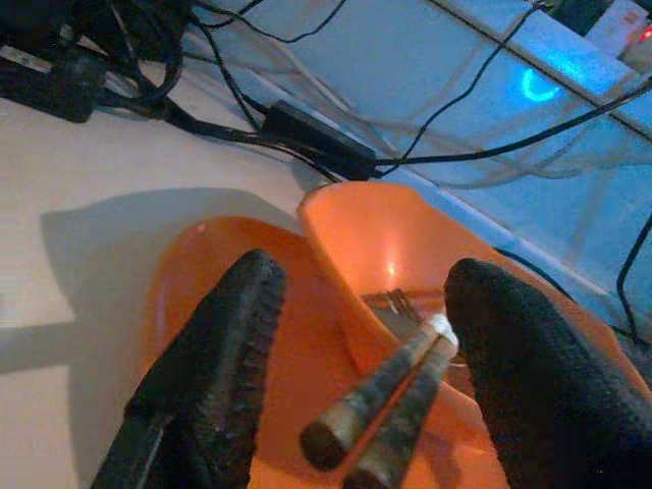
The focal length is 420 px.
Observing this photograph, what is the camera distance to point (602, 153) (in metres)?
0.445

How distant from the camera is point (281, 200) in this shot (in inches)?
13.22

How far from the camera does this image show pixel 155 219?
229mm

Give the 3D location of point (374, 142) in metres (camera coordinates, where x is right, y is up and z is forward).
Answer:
(0.052, 0.124, 0.487)

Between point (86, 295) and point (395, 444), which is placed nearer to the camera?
point (395, 444)

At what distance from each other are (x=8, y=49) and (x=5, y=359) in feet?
0.662

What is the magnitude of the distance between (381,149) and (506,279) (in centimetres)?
42.3

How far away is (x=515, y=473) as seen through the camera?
0.068 meters

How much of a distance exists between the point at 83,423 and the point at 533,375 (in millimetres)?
131

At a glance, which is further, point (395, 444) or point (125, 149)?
point (125, 149)

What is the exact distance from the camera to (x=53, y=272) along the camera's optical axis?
16.8cm

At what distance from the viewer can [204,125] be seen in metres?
0.350

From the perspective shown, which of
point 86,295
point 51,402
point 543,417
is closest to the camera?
point 543,417

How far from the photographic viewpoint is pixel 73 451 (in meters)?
0.120

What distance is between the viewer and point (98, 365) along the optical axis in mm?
146

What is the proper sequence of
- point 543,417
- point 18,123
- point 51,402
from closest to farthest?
1. point 543,417
2. point 51,402
3. point 18,123

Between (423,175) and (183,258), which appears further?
(423,175)

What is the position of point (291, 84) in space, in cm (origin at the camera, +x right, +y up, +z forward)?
(-4.6, 19.1, 48.3)

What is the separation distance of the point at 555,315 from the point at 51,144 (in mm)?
273

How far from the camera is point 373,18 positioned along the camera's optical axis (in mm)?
439

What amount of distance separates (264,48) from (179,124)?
0.188 meters

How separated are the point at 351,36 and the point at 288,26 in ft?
0.239

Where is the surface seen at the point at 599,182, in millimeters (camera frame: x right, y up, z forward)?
(303, 72, 461)
